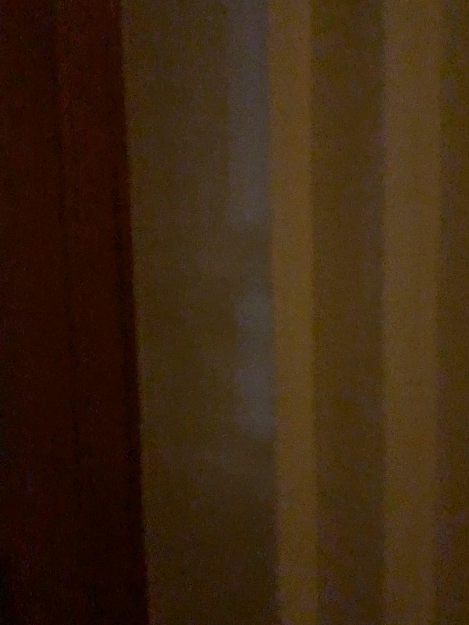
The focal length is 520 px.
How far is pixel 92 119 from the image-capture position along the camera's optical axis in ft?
3.38

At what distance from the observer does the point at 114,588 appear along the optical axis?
112 centimetres

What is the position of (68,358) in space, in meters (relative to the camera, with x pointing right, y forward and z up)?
(-0.32, 1.02, -0.10)

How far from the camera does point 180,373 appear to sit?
1058 mm

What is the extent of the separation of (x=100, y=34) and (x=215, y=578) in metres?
1.11

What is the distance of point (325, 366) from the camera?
1.02 metres

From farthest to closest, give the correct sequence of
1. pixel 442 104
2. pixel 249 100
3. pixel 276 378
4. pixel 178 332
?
pixel 442 104
pixel 178 332
pixel 276 378
pixel 249 100

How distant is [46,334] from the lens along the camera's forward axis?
0.99 m

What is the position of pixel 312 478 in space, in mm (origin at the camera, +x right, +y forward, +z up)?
(162, 1064, -354)

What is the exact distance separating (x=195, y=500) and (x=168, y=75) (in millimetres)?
840

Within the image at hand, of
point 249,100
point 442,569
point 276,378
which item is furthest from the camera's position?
point 442,569

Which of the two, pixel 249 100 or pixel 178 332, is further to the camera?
pixel 178 332

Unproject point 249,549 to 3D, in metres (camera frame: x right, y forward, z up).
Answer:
(0.03, 0.99, -0.46)

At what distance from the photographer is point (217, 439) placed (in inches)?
40.0

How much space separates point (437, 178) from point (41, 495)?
1.04 metres

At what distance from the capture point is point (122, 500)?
112 centimetres

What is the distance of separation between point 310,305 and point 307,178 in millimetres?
247

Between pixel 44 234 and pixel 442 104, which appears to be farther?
pixel 442 104

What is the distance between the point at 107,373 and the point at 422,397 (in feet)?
2.29

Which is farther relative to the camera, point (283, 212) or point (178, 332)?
point (178, 332)

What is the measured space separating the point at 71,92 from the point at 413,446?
42.2 inches

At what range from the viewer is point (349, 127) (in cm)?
96

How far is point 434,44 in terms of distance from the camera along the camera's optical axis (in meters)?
1.16
